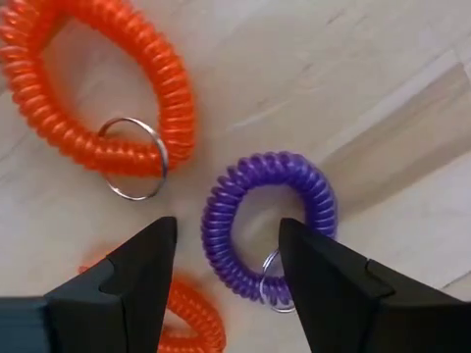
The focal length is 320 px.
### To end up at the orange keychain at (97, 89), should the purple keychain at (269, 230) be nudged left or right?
left

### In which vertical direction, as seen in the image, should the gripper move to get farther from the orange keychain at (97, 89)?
down

